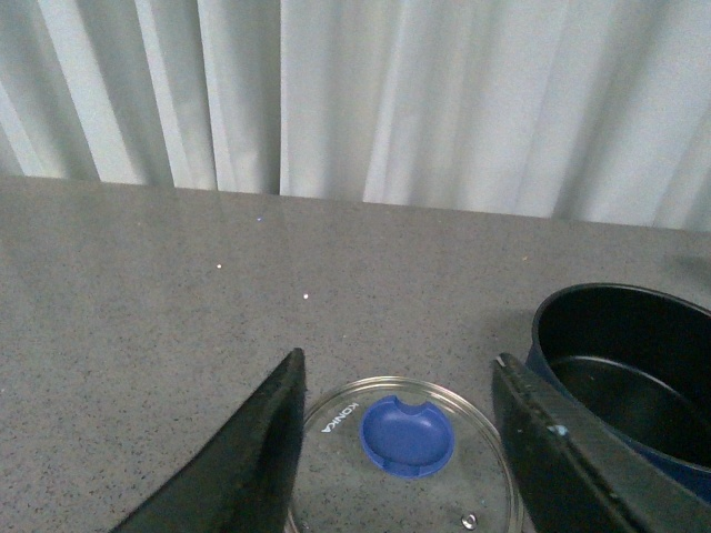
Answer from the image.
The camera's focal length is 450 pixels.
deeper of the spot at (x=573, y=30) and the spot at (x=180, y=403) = spot at (x=573, y=30)
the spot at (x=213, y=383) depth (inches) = 14.8
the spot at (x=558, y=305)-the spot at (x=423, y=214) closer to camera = spot at (x=558, y=305)
